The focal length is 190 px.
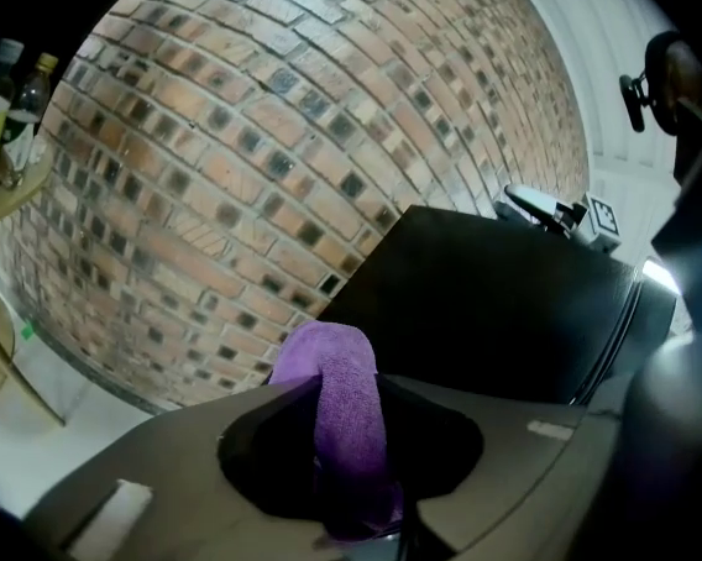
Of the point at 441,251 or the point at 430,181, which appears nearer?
the point at 441,251

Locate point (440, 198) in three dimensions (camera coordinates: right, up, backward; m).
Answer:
(0.213, 0.193, -0.397)

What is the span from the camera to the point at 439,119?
1.014 ft

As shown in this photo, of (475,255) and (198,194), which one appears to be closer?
(475,255)

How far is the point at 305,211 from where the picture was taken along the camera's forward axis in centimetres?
32.6

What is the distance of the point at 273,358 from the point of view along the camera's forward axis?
45.5 centimetres

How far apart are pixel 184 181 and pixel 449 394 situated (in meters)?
0.43

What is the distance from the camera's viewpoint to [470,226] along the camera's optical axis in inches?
8.84

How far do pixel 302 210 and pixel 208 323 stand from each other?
0.33m

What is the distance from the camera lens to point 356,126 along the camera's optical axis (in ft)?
0.92

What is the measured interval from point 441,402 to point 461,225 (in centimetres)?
24.9

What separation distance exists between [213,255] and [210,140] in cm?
20.8

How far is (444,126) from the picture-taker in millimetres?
320

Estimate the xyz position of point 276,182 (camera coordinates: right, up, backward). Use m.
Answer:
(-0.129, 0.171, -0.286)

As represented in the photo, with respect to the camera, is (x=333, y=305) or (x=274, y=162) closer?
(x=274, y=162)

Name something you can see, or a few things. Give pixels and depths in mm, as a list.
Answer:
- cloth (340, 373): 94 mm

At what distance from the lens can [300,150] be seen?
274 millimetres

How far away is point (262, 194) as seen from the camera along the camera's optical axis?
0.945ft
